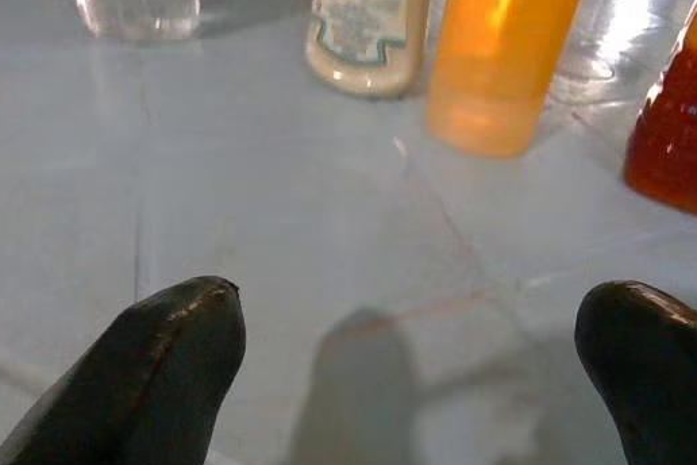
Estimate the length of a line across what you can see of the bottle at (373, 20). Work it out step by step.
Physical size: about 5.4 cm
Endpoints: (312, 13), (424, 27)
Size in pixels = sqrt((424 - 312)^2 + (27 - 13)^2) = 113 px
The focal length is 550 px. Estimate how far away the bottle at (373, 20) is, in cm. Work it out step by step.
Distance from the camera = focal length * physical size / size in pixels = 550 * 5.4 / 113 = 26.3 cm
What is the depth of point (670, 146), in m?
0.229
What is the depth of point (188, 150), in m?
0.218
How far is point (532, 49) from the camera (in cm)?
22.1
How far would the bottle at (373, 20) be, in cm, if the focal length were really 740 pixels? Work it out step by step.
Distance from the camera = focal length * physical size / size in pixels = 740 * 5.4 / 113 = 35.4 cm
